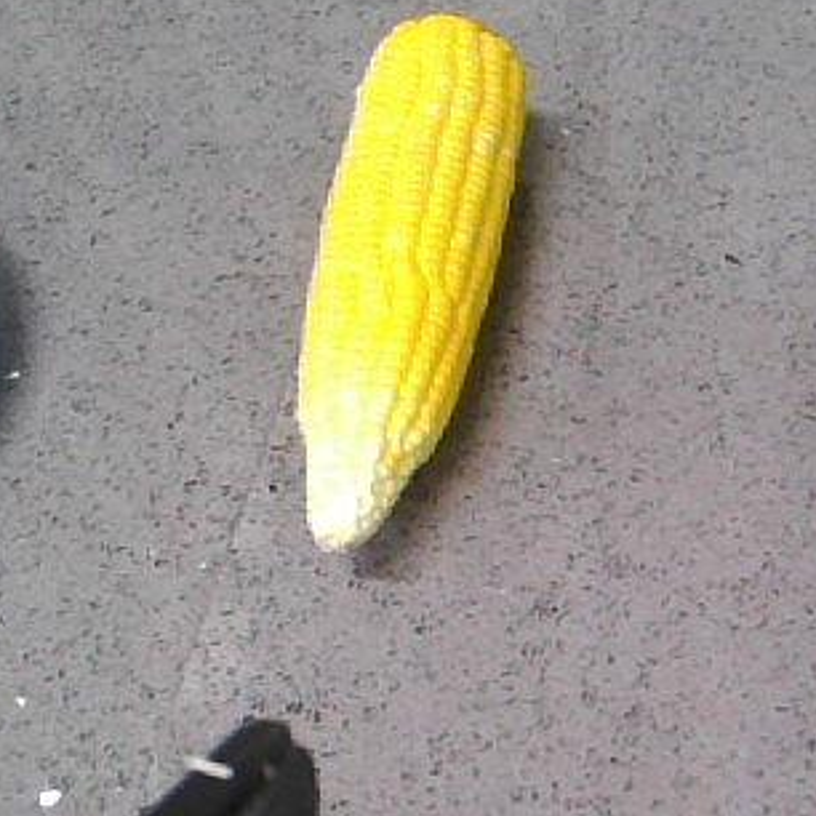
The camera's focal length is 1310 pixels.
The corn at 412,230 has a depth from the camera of 34.8 centimetres.
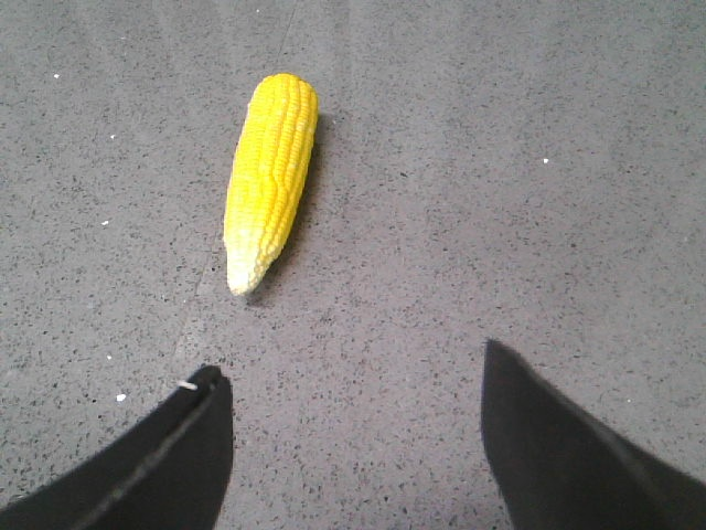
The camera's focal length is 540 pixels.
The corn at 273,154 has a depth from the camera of 35.2 centimetres.
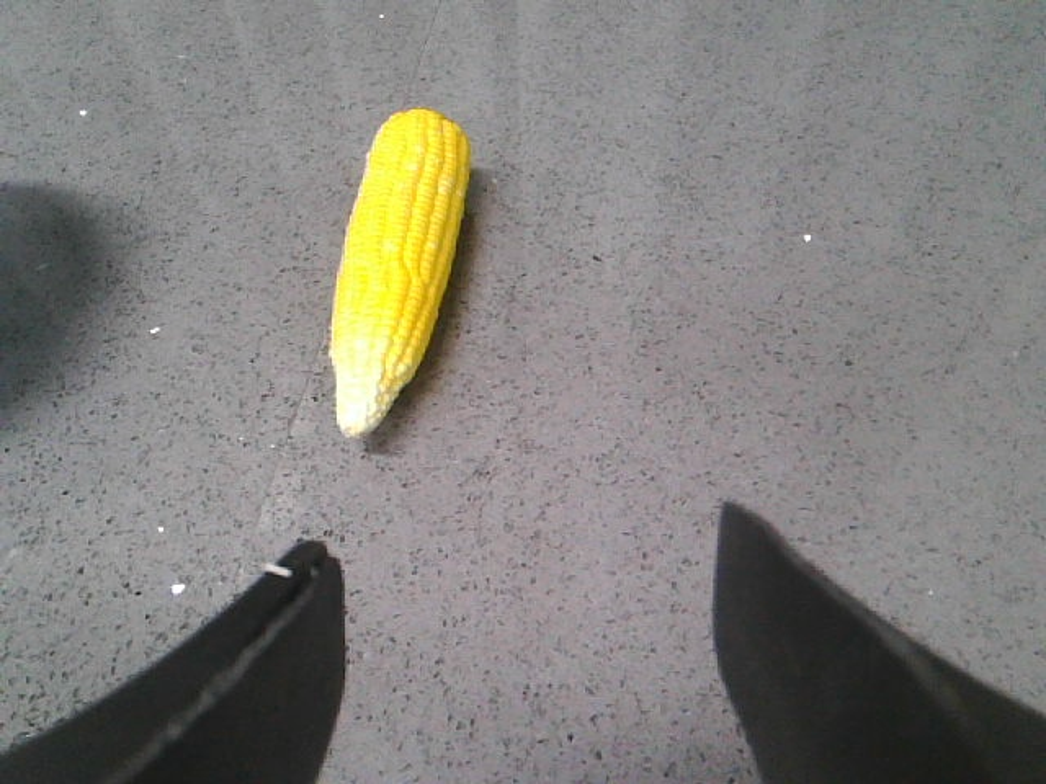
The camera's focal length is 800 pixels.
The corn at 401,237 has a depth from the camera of 34.9 centimetres.
